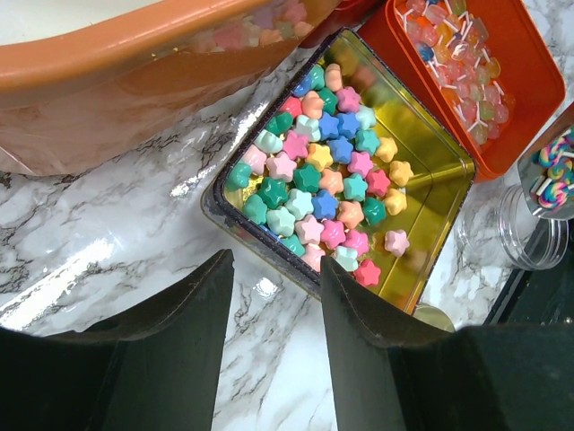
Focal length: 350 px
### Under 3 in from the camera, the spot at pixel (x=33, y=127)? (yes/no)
no

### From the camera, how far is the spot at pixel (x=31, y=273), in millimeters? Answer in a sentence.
Relative to the camera, the spot at pixel (x=31, y=273) sits at a depth of 207 mm.

